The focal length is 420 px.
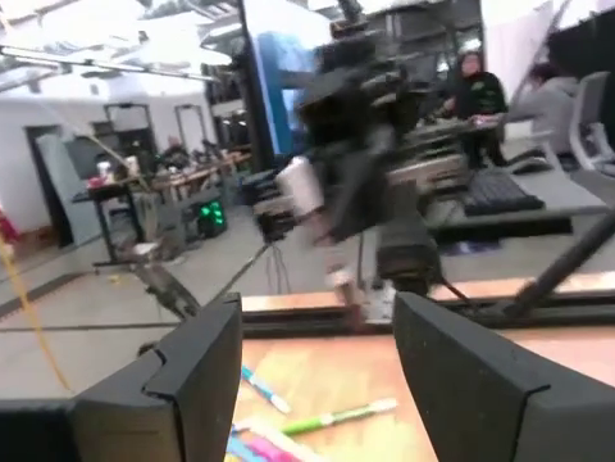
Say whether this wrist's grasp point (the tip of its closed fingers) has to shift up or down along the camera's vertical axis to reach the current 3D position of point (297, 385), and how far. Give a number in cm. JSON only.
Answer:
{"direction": "down", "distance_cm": 18.9}

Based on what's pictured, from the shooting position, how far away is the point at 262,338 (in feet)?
2.300

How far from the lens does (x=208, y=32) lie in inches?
209.43

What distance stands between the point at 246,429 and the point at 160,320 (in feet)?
8.832

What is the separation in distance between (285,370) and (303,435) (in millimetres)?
140

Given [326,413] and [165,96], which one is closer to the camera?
[326,413]

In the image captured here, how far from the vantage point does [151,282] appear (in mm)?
2482

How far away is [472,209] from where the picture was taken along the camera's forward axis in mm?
958

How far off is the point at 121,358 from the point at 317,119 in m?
2.619

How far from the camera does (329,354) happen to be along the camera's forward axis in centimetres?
62.1

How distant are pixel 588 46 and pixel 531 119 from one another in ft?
3.067

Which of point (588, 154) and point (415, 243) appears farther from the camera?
point (588, 154)

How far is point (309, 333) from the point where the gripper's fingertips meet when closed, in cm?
59.0

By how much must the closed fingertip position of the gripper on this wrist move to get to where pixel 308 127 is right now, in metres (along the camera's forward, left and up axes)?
(0.230, 0.002, 0.104)

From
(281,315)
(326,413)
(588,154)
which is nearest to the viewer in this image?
(326,413)

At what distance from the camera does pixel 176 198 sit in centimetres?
477.3

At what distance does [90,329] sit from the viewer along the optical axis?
300.7cm

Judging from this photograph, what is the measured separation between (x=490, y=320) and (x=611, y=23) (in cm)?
404.9

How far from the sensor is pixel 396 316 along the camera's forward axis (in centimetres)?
10.8

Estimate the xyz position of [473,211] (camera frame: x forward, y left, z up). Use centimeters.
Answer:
(95.6, -36.9, 4.4)

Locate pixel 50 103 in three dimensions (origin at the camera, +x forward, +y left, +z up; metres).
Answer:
(5.161, 3.360, 1.670)

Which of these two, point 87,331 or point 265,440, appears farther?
point 87,331

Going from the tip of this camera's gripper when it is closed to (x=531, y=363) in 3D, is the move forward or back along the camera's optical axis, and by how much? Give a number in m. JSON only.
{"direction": "back", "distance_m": 0.041}

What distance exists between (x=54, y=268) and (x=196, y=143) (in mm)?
2392

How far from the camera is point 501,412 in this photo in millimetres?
65

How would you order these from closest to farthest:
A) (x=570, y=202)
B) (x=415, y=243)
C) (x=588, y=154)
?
(x=415, y=243), (x=570, y=202), (x=588, y=154)

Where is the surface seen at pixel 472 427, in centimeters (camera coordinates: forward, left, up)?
(7.4, -2.8, -3.4)
